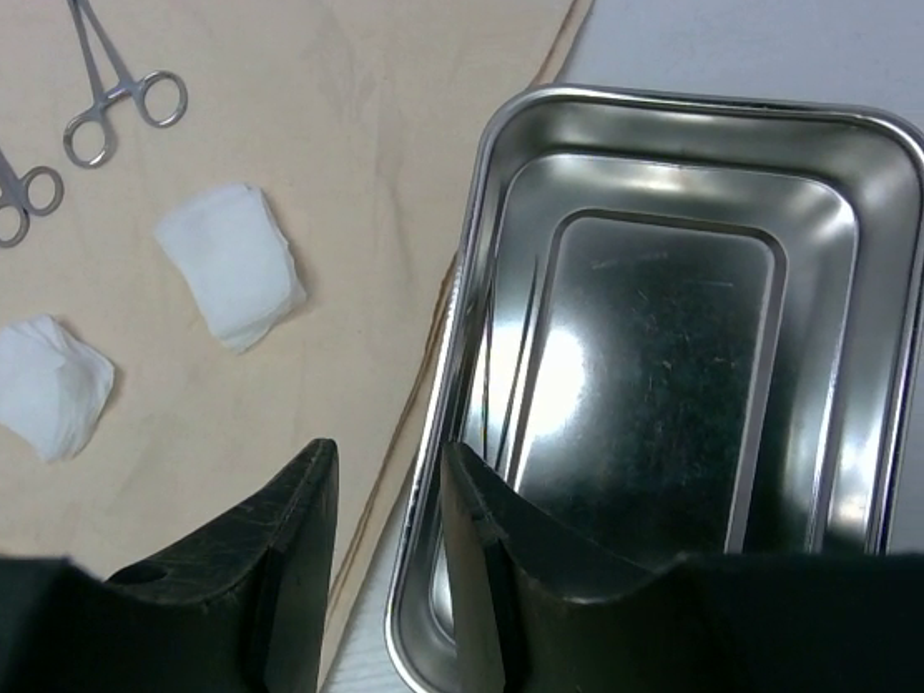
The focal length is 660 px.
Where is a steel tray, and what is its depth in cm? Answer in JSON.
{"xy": [677, 359], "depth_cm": 26.9}
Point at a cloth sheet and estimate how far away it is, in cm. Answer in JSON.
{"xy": [348, 85], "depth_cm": 31.6}
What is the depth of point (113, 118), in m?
0.348
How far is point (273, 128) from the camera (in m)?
0.323
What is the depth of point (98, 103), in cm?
35.1
